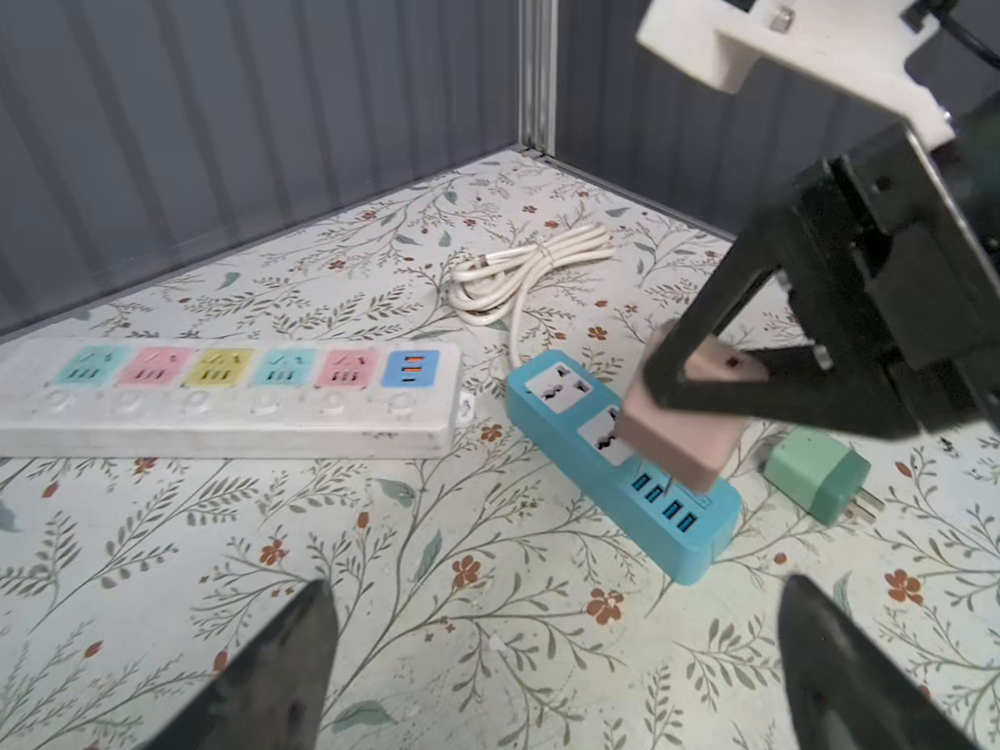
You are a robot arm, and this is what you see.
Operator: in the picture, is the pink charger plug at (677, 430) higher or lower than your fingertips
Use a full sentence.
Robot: The pink charger plug at (677, 430) is higher in the picture.
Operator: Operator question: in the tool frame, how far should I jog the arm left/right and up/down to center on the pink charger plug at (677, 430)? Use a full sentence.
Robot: Aligning the claw with the pink charger plug at (677, 430) in the gripper's own frame takes 4.5 cm to the right and 3.7 cm down.
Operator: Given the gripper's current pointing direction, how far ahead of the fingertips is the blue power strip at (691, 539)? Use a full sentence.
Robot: To be level with the blue power strip at (691, 539), the gripper must still advance 13.5 cm.
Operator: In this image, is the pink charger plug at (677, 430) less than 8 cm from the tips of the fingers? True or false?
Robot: false
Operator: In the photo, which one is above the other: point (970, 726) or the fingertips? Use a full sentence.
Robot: The fingertips appear above point (970, 726) in the photo.
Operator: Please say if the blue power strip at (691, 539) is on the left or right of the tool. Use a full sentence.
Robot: The blue power strip at (691, 539) is positioned to the gripper's right.
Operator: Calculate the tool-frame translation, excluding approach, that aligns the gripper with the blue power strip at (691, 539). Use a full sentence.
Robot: The alignment correction needed for the blue power strip at (691, 539) in the gripper's frame is 7.1 cm to the right and 14.0 cm down.
